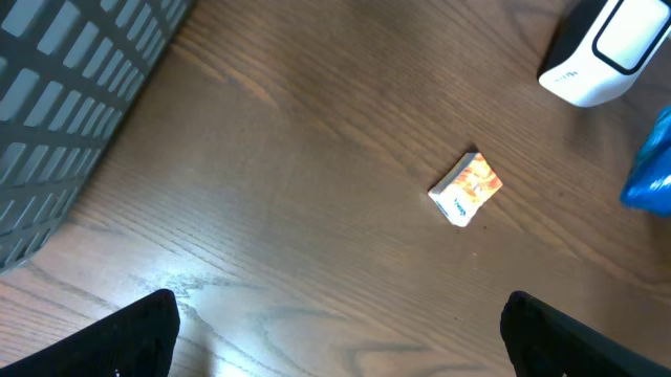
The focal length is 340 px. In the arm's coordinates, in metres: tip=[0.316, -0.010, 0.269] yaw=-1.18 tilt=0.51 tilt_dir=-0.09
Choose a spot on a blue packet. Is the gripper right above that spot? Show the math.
Blue packet: pixel (646, 192)
Spot straight below the gripper: (270, 219)
Gap right in the image ≈ 0.339 m
Gap up in the image ≈ 0.033 m
Image right, in the arm's axes = (cos(yaw), sin(yaw)) = (cos(-1.18), sin(-1.18)) = (0.381, -0.925)
Image up, in the arm's axes = (-sin(yaw), cos(yaw)) = (0.925, 0.381)
Move = gap right × image right + gap up × image up = 0.339 × (0.381, -0.925) + 0.033 × (0.925, 0.381) = (0.160, -0.301) m
Goal = tip + move = (0.316, -0.010) + (0.160, -0.301) = (0.476, -0.311) m
Distance to move = √(0.160² + (-0.301)²) = 0.341 m
Lined up (within 0.02 m)? 0.341 ≥ 0.02, so no
